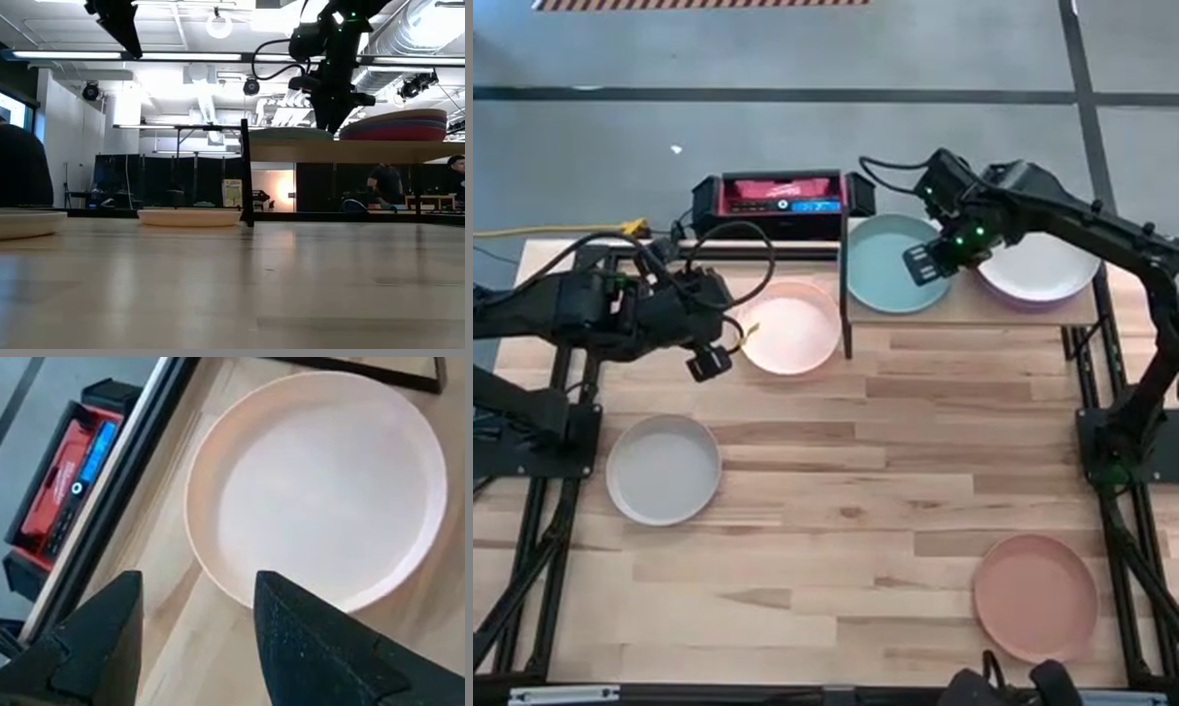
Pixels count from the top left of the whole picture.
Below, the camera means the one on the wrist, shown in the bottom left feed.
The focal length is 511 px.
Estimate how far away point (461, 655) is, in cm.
30.8
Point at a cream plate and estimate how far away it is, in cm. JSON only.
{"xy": [321, 488], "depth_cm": 38.0}
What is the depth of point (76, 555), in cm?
45.8
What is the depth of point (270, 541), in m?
0.387
